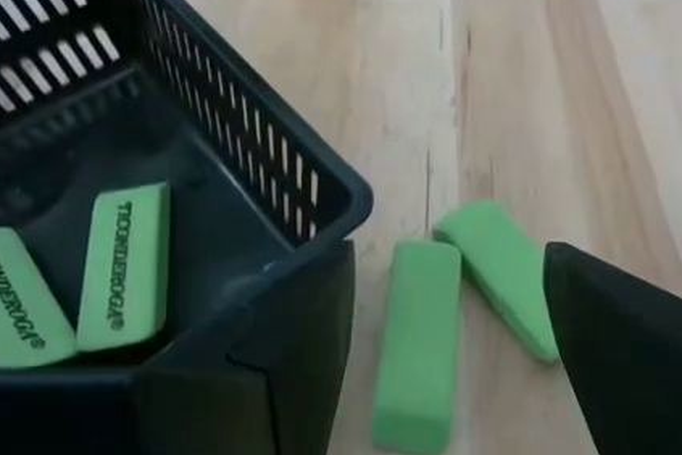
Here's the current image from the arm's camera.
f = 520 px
The fingertips will meet the black slotted basket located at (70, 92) after a gripper-frame move of 14.1cm left, 1.5cm up and 10.5cm forward.
